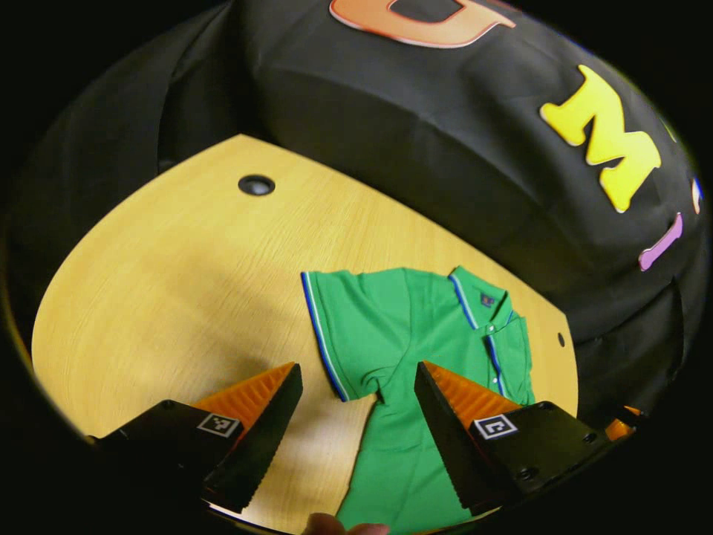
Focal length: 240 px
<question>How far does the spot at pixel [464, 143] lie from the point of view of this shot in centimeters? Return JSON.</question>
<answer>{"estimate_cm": 29.5}</answer>
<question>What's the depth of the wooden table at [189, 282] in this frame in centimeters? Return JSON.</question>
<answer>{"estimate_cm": 18.4}</answer>
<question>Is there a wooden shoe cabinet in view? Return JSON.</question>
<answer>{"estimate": false}</answer>
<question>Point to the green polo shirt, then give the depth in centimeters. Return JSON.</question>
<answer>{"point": [397, 334], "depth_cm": 24.5}</answer>
